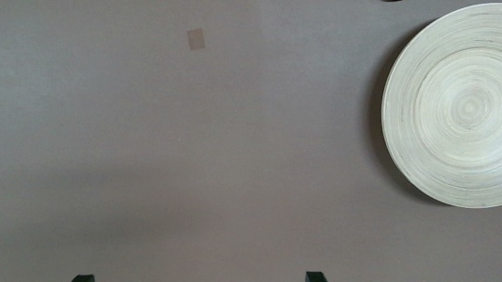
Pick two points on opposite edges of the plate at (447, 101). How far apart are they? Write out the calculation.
True size ≈ 28.2 cm
Edge pixels: (447, 15), (447, 203)
Apparent size = 203 - 15 = 188 px
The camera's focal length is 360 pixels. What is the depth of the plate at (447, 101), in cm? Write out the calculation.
Distance = focal length × true size / apparent size = 360 × 28.2 / 188 = 54.0 cm
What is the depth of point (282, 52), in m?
0.541
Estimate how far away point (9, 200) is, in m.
0.576
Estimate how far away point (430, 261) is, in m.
0.586
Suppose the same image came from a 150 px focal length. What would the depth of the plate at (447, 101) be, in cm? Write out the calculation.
Distance = focal length × true size / apparent size = 150 × 28.2 / 188 = 22.5 cm
